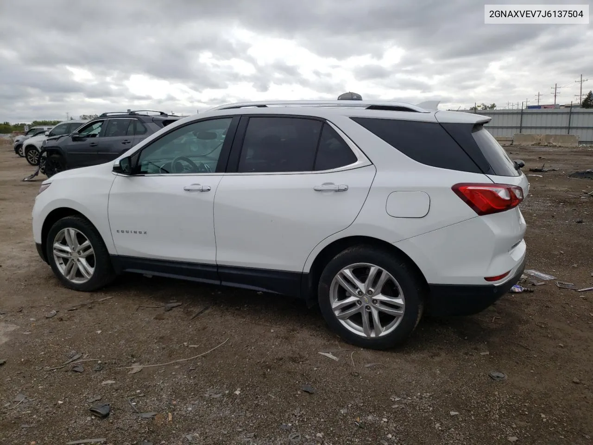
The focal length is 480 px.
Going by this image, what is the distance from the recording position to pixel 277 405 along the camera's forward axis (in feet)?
9.42

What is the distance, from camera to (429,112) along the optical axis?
359cm

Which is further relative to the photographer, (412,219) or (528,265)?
(528,265)

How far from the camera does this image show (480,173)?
3.18 metres

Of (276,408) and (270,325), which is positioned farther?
(270,325)

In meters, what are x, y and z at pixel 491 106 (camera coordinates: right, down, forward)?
(27.84, -16.48, 67.81)

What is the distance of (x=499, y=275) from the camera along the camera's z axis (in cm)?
317

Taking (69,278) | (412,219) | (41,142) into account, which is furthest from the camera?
(41,142)

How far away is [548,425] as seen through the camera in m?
2.68

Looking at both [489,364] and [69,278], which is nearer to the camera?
[489,364]

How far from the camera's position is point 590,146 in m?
32.9

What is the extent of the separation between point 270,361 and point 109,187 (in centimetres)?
231

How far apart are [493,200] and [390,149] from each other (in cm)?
78

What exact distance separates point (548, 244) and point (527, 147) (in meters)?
28.3

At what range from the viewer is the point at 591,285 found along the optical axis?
4906 mm

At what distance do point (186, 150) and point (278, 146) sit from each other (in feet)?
3.28

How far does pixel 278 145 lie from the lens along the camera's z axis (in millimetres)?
3816

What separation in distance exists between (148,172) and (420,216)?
248cm

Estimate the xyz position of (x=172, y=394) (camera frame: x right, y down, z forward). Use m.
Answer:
(-0.78, 1.08, 2.98)

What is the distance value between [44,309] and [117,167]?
1447 millimetres

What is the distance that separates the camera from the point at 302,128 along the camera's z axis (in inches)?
148

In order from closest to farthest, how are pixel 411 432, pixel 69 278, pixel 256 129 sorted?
pixel 411 432 < pixel 256 129 < pixel 69 278

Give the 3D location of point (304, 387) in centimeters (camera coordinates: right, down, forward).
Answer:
(5, 106, 305)
